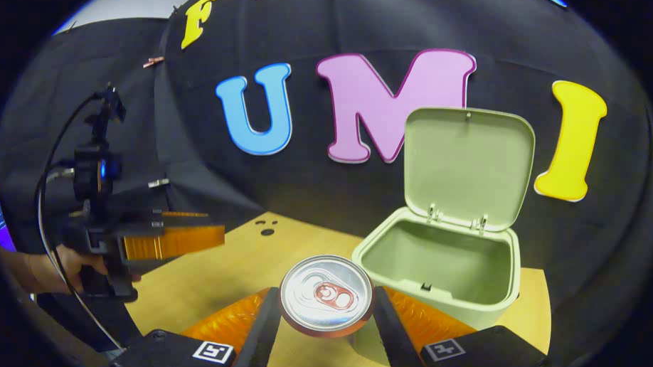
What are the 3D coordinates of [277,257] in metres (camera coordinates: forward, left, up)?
(0.672, 0.153, -0.259)

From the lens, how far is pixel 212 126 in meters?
0.765

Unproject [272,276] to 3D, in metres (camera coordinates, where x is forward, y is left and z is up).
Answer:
(0.586, 0.154, -0.295)

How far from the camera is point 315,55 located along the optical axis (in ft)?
1.548

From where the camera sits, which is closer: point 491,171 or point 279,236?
point 491,171

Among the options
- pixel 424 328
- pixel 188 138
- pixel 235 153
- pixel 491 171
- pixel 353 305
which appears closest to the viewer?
pixel 424 328

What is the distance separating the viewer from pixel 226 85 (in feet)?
2.084

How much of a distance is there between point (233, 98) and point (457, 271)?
79.7 cm

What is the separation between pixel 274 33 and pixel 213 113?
15.92 inches

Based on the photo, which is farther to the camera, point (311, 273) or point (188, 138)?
point (188, 138)

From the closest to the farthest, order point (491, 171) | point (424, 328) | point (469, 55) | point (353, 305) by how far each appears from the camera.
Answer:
point (424, 328) → point (353, 305) → point (491, 171) → point (469, 55)

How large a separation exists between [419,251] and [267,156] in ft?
1.771

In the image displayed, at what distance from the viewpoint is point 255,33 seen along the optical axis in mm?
502

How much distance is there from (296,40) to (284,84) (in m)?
0.143

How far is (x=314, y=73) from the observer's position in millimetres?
498

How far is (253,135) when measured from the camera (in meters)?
0.684

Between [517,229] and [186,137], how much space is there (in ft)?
4.071

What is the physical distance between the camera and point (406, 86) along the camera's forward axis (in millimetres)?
409

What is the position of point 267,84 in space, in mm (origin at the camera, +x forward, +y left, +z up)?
(565, 162, 313)

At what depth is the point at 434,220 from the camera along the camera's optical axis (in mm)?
349

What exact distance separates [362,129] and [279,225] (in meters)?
0.548

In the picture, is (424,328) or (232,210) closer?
(424,328)

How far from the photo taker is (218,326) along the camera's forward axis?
3.25 inches
